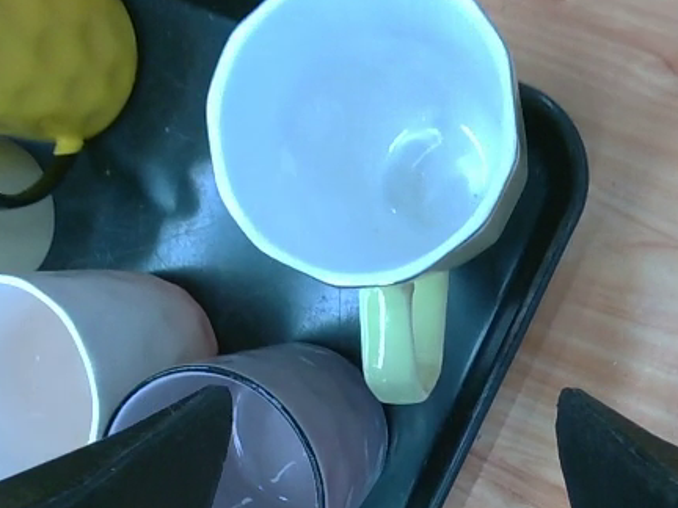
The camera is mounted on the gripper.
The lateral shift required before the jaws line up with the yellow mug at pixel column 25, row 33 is 143mm to the left.
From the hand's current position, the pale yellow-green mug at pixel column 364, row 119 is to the left.
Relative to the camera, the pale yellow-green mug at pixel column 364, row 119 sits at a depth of 213mm.
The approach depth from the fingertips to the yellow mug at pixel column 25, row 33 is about 152mm.
